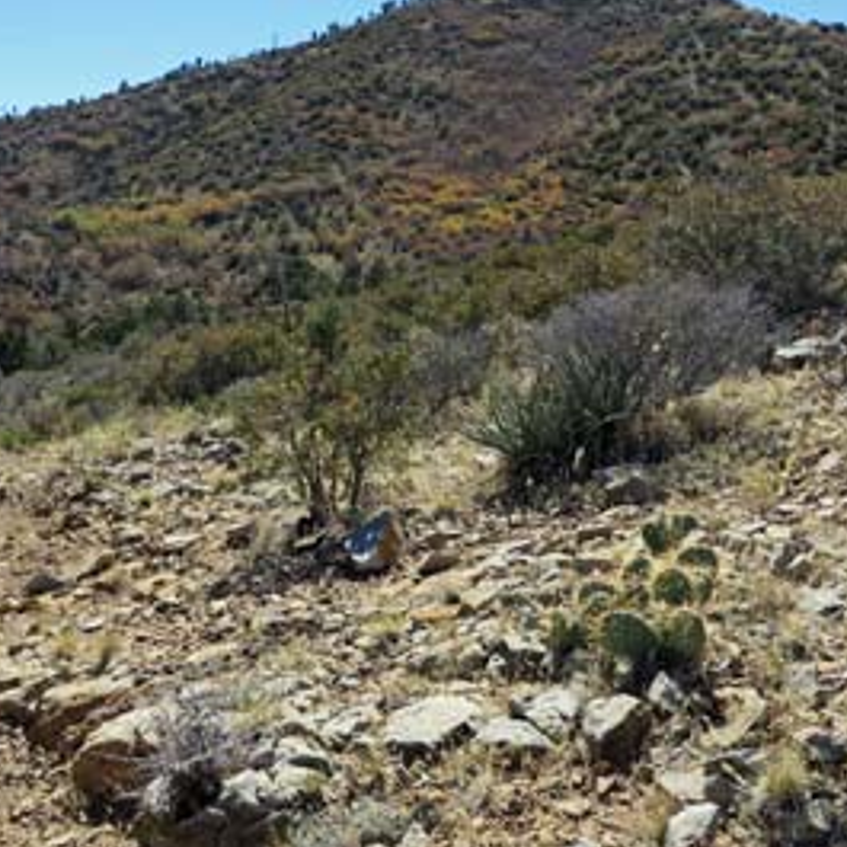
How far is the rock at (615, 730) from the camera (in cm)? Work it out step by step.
Opposite edges: (616, 693), (616, 767)
Physical size ~ 27.7 cm
Size in the image = 767 - 693 = 74 px
Focal length ~ 1220 px
Distance = focal length * physical size / size in the image = 1220 * 27.7 / 74 = 456.7 cm
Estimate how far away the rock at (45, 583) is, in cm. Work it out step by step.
Opposite edges: (21, 590), (68, 581)
Physical size ~ 33.5 cm
Size in the image = sqrt((68 - 21)**2 + (590 - 581)**2) = 48 px
Distance = focal length * physical size / size in the image = 1220 * 33.5 / 48 = 851.5 cm
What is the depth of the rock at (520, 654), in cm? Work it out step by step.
Opposite edges: (489, 657), (549, 657)
Physical size ~ 26.4 cm
Size in the image = 549 - 489 = 60 px
Distance = focal length * physical size / size in the image = 1220 * 26.4 / 60 = 536.8 cm
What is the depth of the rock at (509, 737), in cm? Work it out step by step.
Opposite edges: (475, 728), (552, 744)
Physical size ~ 30.6 cm
Size in the image = sqrt((552 - 475)**2 + (744 - 728)**2) = 79 px
Distance = focal length * physical size / size in the image = 1220 * 30.6 / 79 = 472.6 cm
